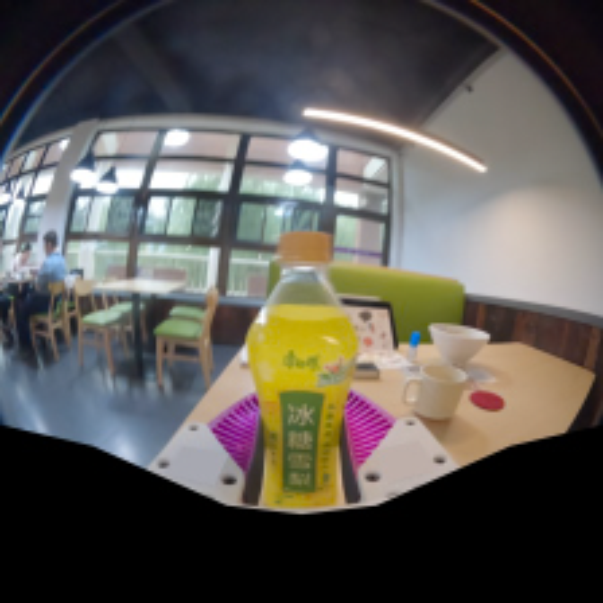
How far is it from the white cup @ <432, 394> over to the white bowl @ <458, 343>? approx 0.31 meters
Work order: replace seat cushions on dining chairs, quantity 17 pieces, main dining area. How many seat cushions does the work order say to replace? 17 pieces
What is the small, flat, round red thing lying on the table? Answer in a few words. It looks like a coaster.
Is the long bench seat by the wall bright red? No, the bench seat is green.
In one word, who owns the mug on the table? Unknown
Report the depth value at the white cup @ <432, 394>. Its depth is about 0.29 meters.
